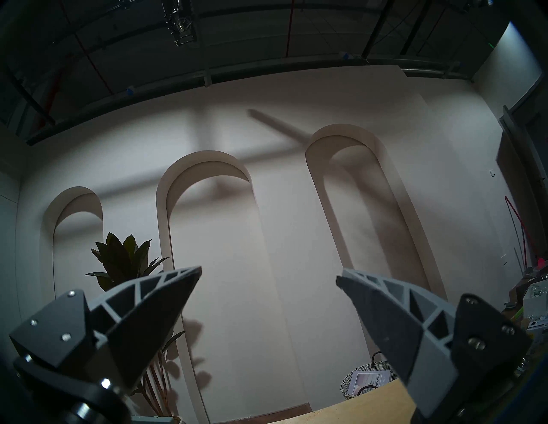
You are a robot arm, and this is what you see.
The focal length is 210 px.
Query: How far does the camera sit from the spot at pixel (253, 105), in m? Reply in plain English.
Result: I'd say 1.9 m.
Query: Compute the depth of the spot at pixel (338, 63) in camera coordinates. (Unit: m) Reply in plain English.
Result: It's roughly 2.2 m from the lens.
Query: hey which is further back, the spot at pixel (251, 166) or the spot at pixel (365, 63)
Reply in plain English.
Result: The spot at pixel (365, 63), it's more distant.
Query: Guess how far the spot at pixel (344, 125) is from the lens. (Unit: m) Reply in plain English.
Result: It's about 1.9 m away.
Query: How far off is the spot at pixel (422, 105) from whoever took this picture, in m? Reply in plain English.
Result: Approximately 2.1 m.
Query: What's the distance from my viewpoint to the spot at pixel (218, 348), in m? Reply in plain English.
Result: Close to 1.5 m.
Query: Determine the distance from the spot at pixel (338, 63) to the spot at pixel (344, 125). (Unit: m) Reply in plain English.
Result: Just about 0.9 m.
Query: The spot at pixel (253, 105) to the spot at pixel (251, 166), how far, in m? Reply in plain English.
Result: About 0.7 m, straight-line.
